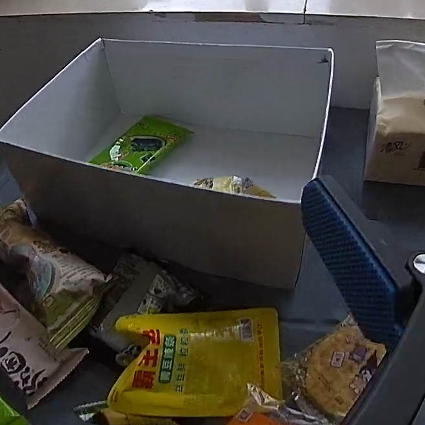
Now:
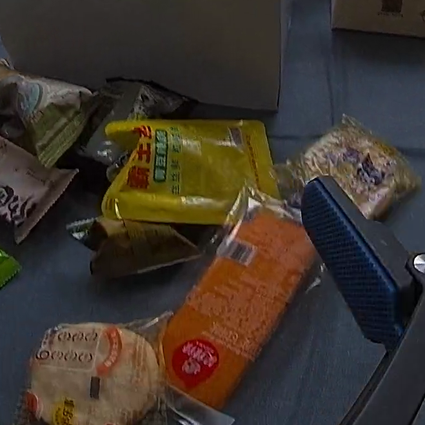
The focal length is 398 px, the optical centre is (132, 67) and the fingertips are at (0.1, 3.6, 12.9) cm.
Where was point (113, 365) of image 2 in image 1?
out of view
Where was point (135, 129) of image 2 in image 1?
[144, 332]
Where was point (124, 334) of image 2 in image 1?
out of view
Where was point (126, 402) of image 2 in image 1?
out of view
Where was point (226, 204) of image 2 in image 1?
[227, 399]
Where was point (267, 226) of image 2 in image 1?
out of view
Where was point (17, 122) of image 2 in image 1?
[30, 293]
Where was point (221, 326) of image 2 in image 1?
out of view
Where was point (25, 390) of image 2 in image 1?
out of view
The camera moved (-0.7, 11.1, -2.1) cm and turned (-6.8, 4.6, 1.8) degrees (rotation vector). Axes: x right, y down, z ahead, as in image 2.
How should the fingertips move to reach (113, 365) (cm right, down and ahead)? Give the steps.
Match in image 1: out of view, so can't triangulate
Depth ≈ 16.5 cm
Right of the camera ≈ -1.0 cm
Down from the camera ≈ 15.6 cm
From the fingertips = (right, down, depth) - fingertips = (-1.0, 15.6, 16.5) - (0.1, 3.6, 12.9) = (-1.1, 12.0, 3.6) cm
Would the fingertips close on that exact spot? no
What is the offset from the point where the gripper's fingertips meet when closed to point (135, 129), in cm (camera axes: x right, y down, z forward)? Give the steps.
Match in image 1: (144, 332)
Lens distortion: too large to triangulate
Depth ≈ 26.9 cm
Right of the camera = (x - centre x) · depth / focal length = (135 - 132) · 26.9 / 398 = 0.2 cm
Down from the camera = (y - centre y) · depth / focal length = (129 - 67) · 26.9 / 398 = 4.2 cm
From the fingertips = (right, down, depth) - fingertips = (0.2, 4.2, 26.9) - (0.1, 3.6, 12.9) = (0.1, 0.6, 14.0) cm
Would the fingertips close on that exact spot? no
